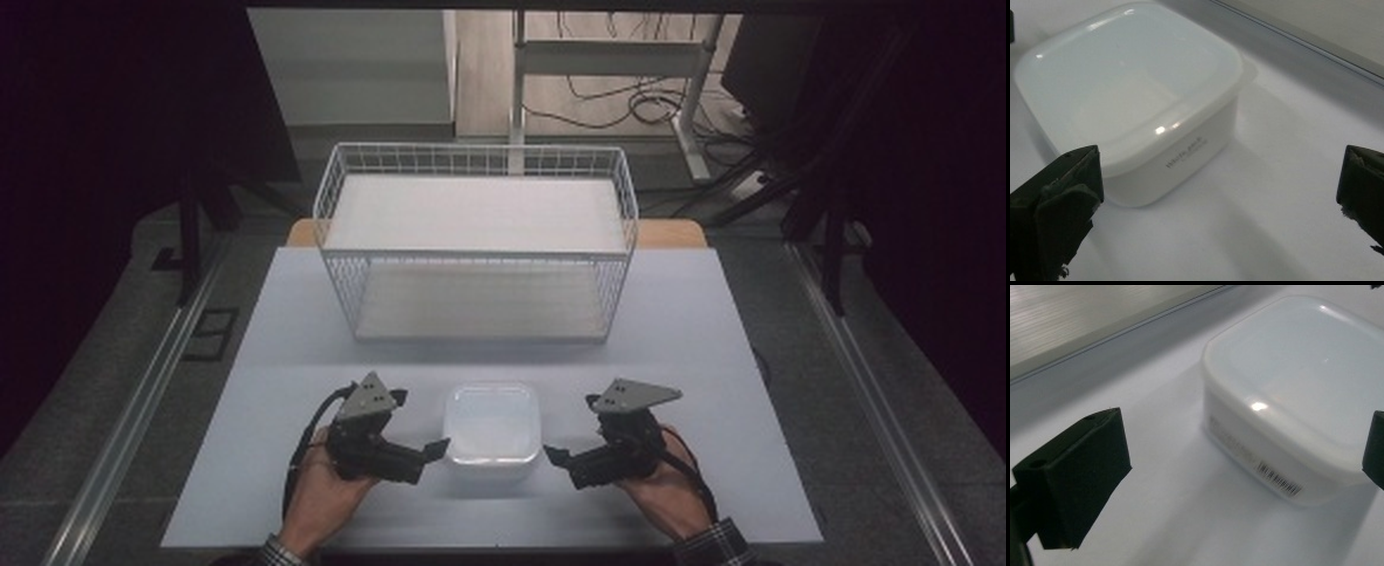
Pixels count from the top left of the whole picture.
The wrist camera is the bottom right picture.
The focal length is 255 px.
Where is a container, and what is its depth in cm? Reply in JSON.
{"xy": [1314, 377], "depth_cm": 14.5}
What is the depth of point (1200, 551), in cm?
14.0
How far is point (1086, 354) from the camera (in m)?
0.213
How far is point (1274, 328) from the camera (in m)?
0.159
